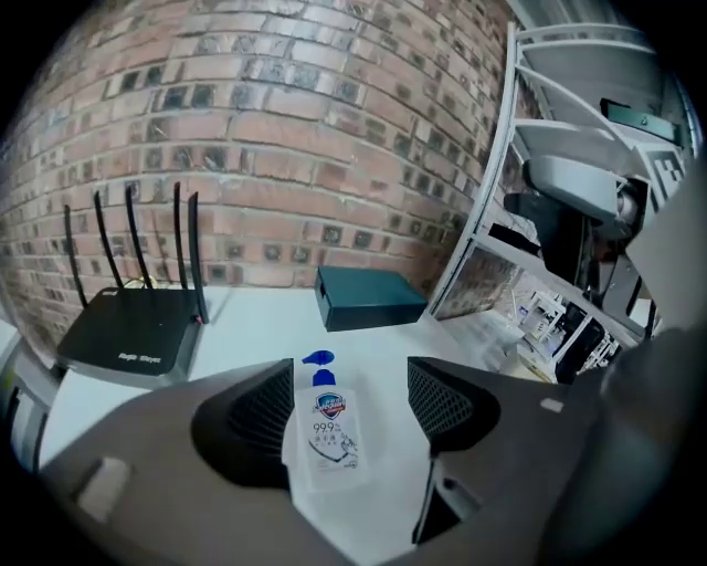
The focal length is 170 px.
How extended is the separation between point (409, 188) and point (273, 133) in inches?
12.50

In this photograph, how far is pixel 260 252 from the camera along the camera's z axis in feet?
1.07

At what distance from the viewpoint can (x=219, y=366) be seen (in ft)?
0.61

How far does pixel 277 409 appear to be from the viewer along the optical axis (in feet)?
0.22

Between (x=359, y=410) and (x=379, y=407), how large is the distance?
0.101 feet

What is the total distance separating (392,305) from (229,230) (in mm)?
362

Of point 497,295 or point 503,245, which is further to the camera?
point 497,295

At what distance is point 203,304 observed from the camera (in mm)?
204

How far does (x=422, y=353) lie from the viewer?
0.32m

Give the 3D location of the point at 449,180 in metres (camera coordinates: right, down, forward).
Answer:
(0.268, -0.283, 0.395)

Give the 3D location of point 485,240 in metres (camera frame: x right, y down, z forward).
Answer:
(0.386, -0.118, 0.411)

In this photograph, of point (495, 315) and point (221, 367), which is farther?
point (495, 315)

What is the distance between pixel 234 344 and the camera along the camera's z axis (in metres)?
0.23

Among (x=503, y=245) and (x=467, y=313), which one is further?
(x=467, y=313)

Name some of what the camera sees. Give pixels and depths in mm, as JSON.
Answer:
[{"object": "bottle", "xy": [327, 429], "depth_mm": 164}]

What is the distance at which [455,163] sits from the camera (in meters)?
0.37

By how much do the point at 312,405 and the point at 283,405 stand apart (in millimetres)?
151

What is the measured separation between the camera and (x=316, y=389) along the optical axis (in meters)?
0.21
